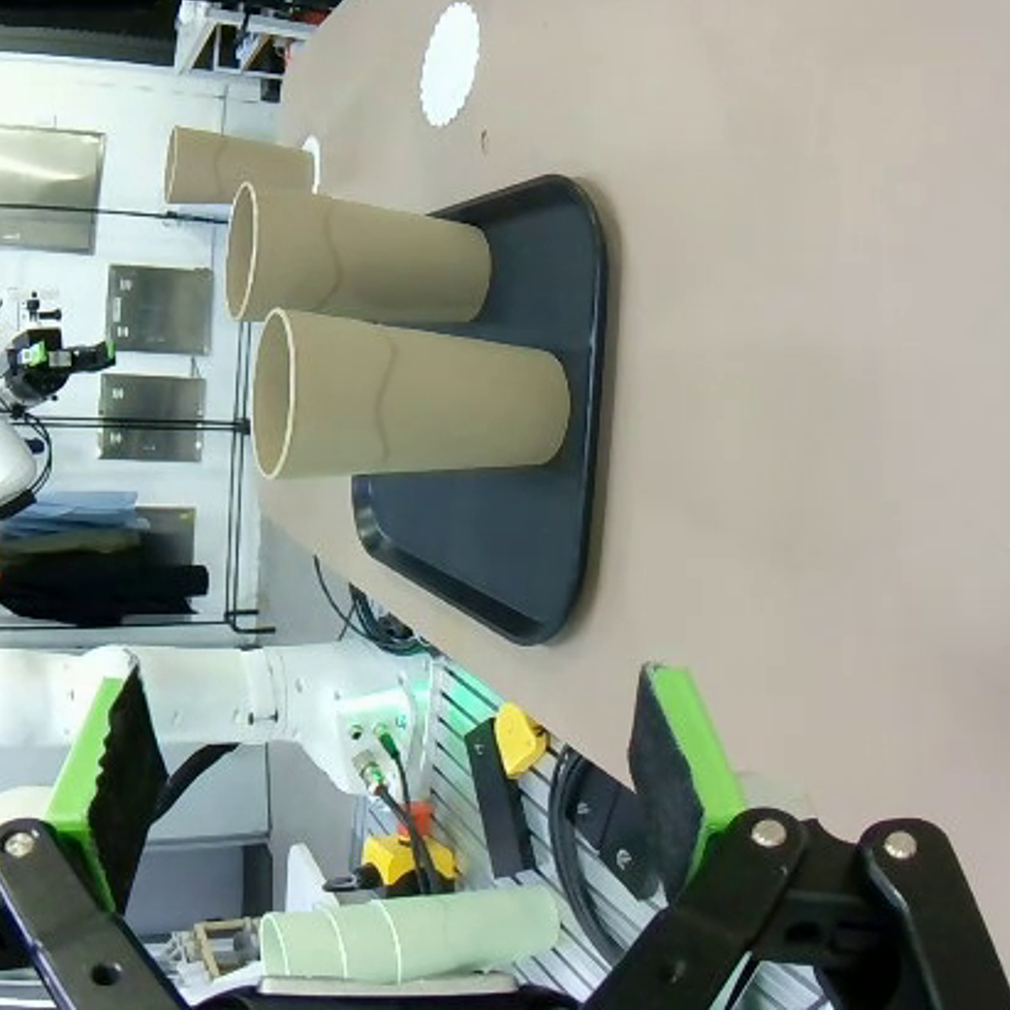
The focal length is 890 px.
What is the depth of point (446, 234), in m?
0.558
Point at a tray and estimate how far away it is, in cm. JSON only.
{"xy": [495, 541], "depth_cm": 54.8}
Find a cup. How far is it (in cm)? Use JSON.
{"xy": [318, 254], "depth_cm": 51.0}
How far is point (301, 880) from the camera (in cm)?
117.8
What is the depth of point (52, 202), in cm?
400.1
